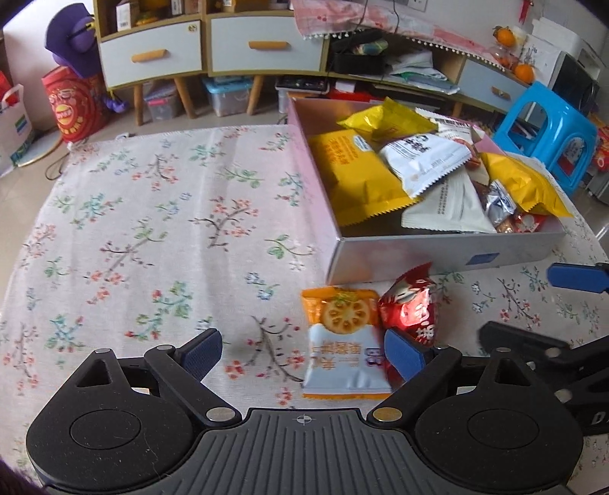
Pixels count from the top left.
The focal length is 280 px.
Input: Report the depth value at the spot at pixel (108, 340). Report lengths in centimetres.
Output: 15.0 cm
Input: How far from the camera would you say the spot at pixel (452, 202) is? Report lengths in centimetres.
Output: 18.7 cm
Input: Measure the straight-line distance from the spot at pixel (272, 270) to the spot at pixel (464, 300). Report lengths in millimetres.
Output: 145 mm
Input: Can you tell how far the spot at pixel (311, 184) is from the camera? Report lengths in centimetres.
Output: 20.2 cm
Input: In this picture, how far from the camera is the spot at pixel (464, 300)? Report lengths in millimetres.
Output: 190 mm
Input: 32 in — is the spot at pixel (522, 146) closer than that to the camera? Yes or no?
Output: no
